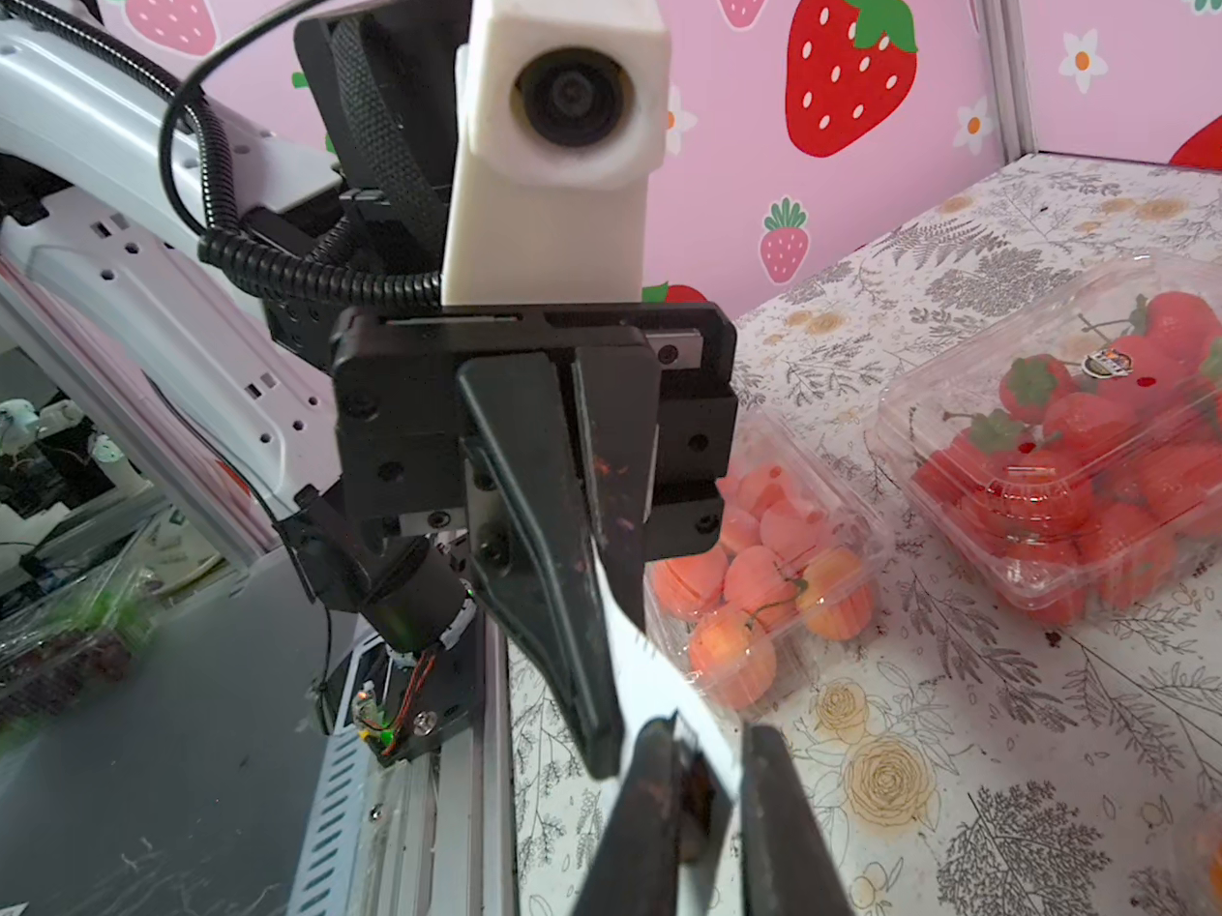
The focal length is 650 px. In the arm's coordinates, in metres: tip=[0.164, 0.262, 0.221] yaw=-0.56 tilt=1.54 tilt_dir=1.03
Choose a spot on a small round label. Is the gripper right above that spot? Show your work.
Small round label: pixel (1109, 362)
Where the gripper would land: (708, 772)
Offset right in the image ≈ 0.171 m
Offset up in the image ≈ 0.239 m
Image right, in the arm's axes = (cos(yaw), sin(yaw)) = (cos(-0.56), sin(-0.56)) = (0.847, -0.531)
Image up, in the arm's axes = (-sin(yaw), cos(yaw)) = (0.531, 0.847)
Move = offset right * image right + offset up * image up = 0.171 * (0.847, -0.531) + 0.239 * (0.531, 0.847) = (0.272, 0.112) m
Target = tip + move = (0.164, 0.262) + (0.272, 0.112) = (0.436, 0.374) m
Distance to move = sqrt(0.272^2 + 0.112^2) = 0.294 m
Lined up (within 0.02 m)? 0.294 >= 0.02, so no
